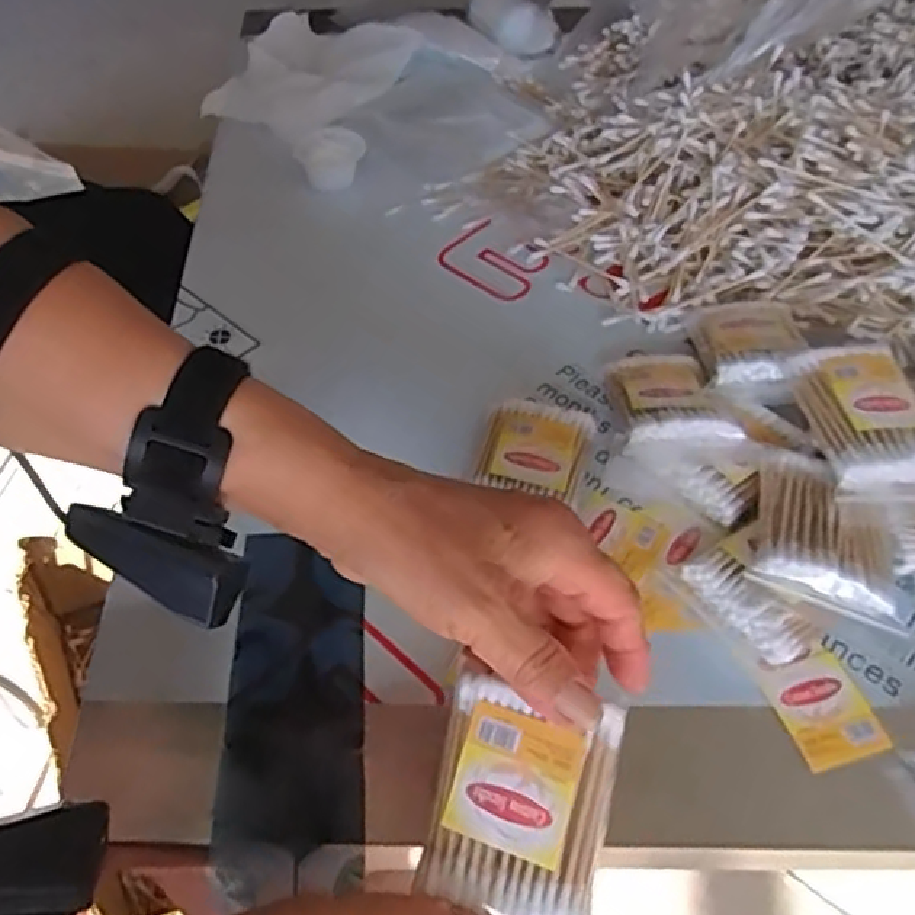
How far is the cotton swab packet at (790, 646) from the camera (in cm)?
36.9
